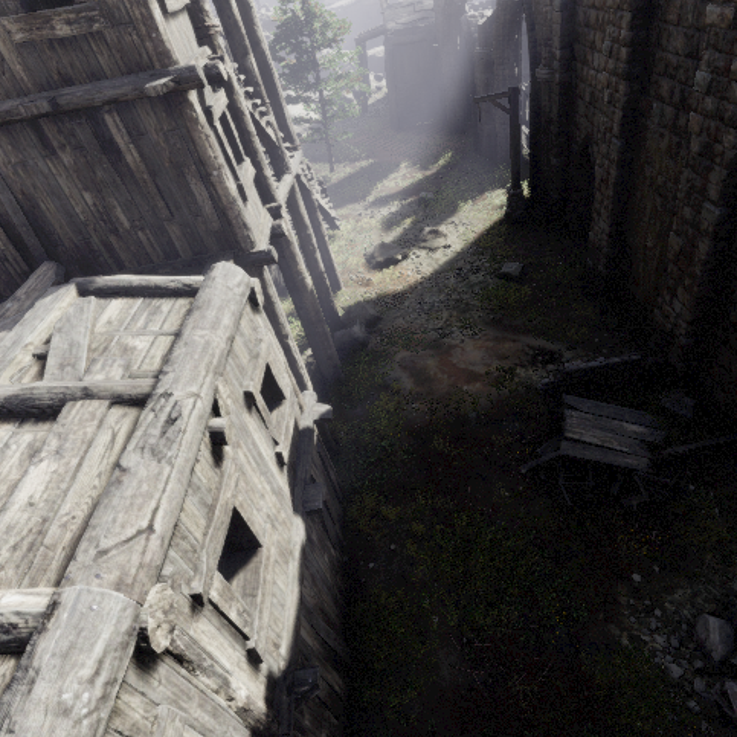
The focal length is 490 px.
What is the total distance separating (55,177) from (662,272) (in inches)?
490

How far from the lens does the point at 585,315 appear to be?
45.5 ft

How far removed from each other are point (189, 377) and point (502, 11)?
2116 cm

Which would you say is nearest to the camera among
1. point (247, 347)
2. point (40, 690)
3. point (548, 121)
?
point (40, 690)

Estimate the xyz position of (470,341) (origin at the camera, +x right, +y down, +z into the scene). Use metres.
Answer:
(2.98, -0.82, 13.89)

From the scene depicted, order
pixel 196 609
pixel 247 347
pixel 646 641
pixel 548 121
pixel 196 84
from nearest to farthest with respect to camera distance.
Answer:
pixel 196 609 < pixel 247 347 < pixel 196 84 < pixel 646 641 < pixel 548 121

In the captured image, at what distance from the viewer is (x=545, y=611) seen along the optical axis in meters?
7.91

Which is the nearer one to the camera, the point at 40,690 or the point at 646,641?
the point at 40,690

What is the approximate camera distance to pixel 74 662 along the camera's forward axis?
116 inches

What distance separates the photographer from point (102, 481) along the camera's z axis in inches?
172

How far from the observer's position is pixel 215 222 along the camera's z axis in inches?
323

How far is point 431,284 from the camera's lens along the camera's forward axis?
16.5 meters

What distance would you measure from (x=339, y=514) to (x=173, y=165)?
22.3 feet

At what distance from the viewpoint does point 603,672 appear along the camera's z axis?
694 cm

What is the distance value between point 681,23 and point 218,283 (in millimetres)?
10090

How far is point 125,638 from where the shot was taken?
323 centimetres

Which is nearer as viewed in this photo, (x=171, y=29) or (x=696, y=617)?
(x=171, y=29)

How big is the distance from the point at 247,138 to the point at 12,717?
9.17 m

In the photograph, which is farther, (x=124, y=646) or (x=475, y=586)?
(x=475, y=586)

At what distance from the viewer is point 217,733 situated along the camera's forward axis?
411 centimetres

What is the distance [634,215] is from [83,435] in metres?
13.0

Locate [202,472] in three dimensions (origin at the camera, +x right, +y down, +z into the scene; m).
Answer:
(-1.51, 0.94, 4.65)

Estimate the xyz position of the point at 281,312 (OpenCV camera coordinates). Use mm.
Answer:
(-1626, -1102, 9362)
